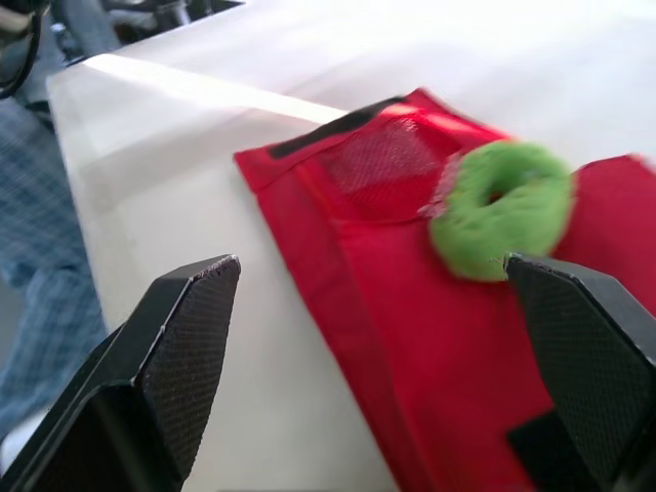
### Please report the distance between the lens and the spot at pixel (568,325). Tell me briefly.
Depth: 0.075 metres.

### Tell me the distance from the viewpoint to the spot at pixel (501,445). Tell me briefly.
0.092 metres or so.

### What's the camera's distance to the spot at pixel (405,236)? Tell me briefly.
Roughly 0.178 metres from the viewpoint.

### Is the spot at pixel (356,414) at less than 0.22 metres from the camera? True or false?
true

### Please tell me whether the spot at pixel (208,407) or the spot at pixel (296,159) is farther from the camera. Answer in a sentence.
I'd go with the spot at pixel (296,159).

